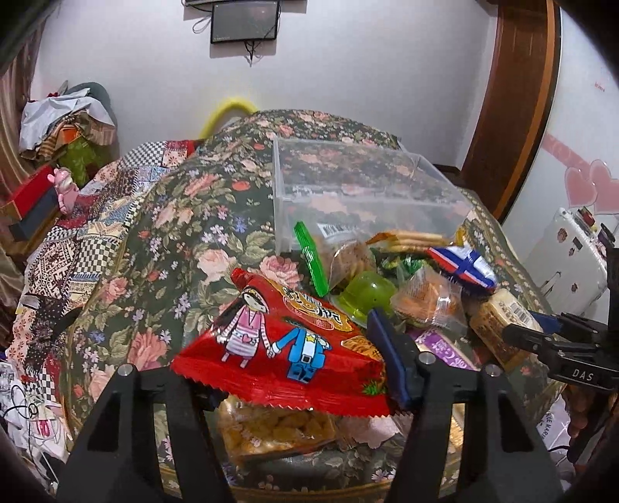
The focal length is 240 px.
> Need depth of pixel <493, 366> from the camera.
6.1 cm
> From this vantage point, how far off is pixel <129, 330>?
19.6 cm
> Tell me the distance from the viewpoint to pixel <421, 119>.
162.7 cm
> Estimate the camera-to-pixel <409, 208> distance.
23.9 cm
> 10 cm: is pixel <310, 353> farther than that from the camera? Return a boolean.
false
